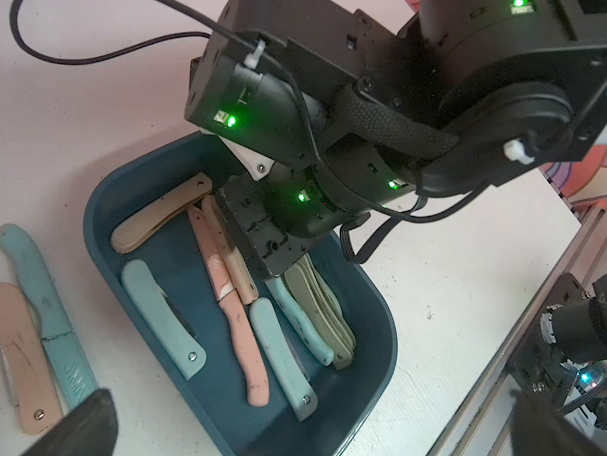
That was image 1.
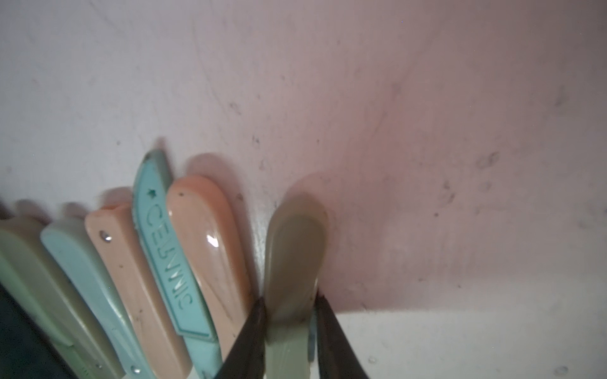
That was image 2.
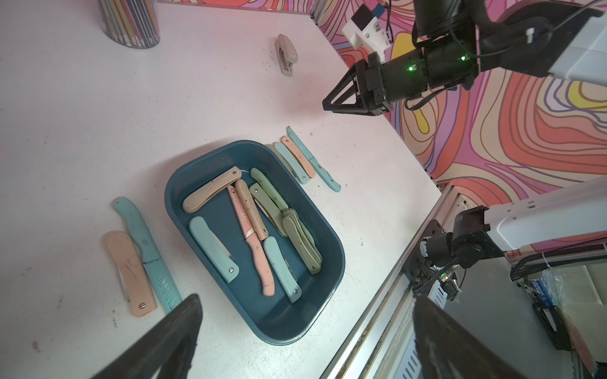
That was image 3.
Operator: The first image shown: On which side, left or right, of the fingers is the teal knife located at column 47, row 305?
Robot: Left.
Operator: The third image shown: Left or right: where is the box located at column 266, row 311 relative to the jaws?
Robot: Left.
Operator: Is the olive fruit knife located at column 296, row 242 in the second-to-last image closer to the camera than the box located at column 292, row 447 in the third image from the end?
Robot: Yes.
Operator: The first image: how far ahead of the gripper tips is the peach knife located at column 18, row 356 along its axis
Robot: 12 centimeters.
